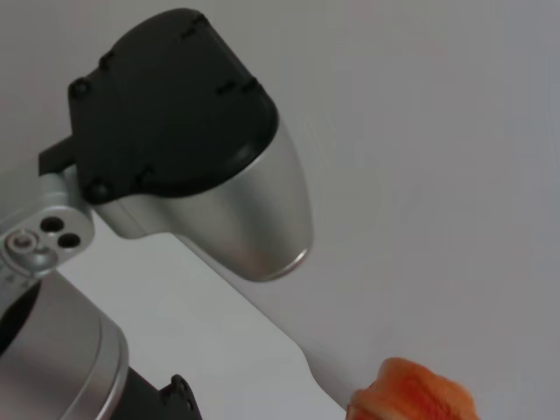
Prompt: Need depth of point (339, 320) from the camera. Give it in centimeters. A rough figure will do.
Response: about 53 cm

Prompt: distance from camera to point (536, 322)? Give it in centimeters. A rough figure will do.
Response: about 40 cm

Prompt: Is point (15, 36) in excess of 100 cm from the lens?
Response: no

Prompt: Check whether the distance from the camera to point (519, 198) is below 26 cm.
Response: no

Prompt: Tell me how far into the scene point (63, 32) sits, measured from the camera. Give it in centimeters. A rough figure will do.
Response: about 46 cm

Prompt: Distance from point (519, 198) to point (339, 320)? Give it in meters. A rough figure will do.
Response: about 0.22 m

